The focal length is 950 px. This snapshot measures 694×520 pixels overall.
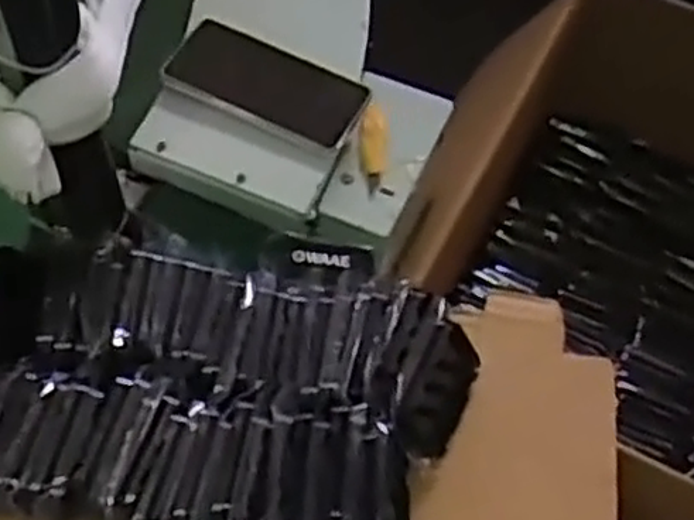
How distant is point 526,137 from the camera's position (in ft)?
3.71

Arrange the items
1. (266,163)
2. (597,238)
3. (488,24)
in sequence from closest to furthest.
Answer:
(266,163), (597,238), (488,24)

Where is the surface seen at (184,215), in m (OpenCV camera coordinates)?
(-0.132, -0.036, 0.771)

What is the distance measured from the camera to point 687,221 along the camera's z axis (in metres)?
1.19

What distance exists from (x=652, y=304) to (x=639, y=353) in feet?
0.19

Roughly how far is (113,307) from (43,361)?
58mm

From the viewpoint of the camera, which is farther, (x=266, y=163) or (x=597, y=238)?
(x=597, y=238)

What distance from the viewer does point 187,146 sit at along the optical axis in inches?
30.35

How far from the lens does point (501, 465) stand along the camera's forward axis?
654 mm

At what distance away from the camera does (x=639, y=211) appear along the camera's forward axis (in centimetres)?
117.3

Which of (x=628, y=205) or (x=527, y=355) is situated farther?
(x=628, y=205)

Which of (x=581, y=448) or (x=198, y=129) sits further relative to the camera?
(x=198, y=129)

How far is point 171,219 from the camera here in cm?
77.5

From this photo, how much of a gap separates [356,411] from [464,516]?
0.11 metres

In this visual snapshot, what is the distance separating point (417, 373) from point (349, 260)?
5.69 inches

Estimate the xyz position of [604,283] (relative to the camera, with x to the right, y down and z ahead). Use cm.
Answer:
(29.0, 2.6, 108.0)

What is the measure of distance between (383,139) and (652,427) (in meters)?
0.47

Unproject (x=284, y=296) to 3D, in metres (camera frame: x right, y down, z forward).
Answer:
(-0.043, 0.025, 0.661)

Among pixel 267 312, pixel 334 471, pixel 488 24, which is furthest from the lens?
pixel 488 24

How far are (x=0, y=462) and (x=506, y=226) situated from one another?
725 mm

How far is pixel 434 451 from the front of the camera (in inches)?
25.50

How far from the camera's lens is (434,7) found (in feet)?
7.08

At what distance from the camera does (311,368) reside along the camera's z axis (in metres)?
0.63
